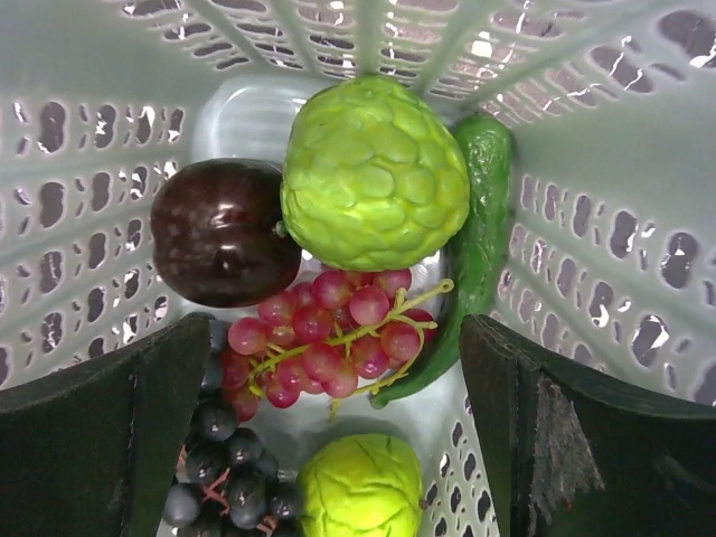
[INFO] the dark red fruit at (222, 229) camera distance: 166 mm.
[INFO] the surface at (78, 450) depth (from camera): 75 mm.
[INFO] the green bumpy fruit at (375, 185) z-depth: 142 mm.
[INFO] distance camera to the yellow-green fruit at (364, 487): 210 mm.
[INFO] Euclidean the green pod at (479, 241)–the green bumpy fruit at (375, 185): 74 mm.
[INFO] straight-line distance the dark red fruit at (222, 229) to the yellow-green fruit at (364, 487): 138 mm.
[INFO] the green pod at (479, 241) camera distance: 196 mm.
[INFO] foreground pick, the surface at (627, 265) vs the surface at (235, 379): The surface at (627, 265).
